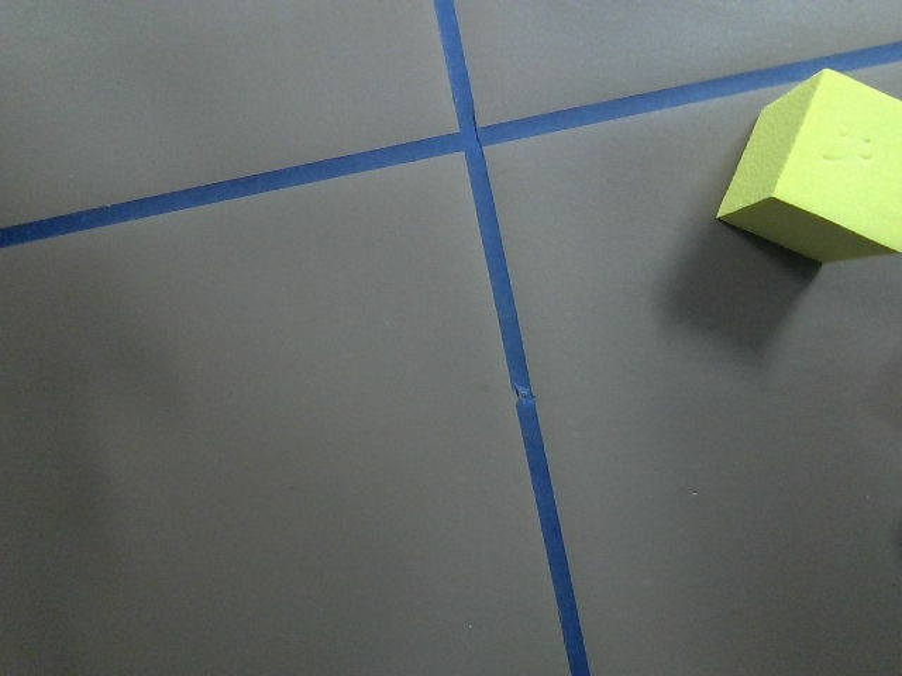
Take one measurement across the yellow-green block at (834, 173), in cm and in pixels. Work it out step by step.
Physical size: about 8.0 cm
Edges: (800, 253), (871, 87)
Size in the image = sqrt((871 - 800)^2 + (253 - 87)^2) = 181 px
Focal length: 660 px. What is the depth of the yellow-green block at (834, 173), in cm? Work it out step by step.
Distance = focal length * physical size / size in the image = 660 * 8.0 / 181 = 29.2 cm
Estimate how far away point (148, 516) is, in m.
0.34
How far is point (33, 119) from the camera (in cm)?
33.6
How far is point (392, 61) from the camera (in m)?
0.34
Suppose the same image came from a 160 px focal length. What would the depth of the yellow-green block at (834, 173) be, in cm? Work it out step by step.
Distance = focal length * physical size / size in the image = 160 * 8.0 / 181 = 7.1 cm
